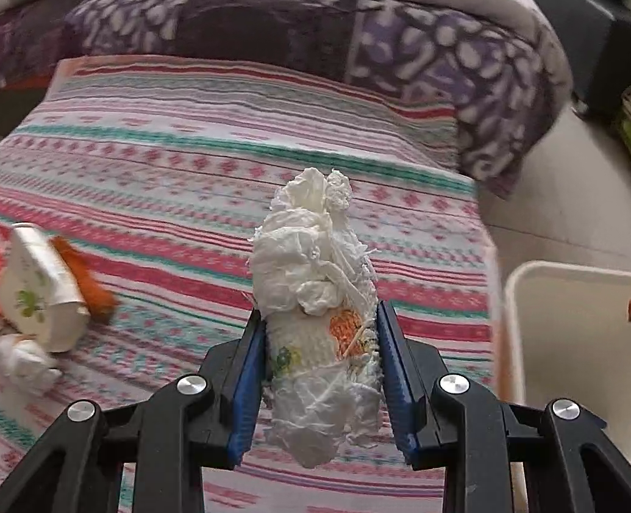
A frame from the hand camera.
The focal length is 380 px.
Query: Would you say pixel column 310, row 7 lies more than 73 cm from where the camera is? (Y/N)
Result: N
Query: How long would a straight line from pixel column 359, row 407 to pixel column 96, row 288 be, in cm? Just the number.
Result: 24.2
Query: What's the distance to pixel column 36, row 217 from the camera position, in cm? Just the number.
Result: 30.2
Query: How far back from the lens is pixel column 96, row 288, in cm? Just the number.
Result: 25.6
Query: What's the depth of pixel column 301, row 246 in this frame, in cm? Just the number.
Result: 10.8
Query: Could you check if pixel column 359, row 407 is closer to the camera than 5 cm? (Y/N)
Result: N
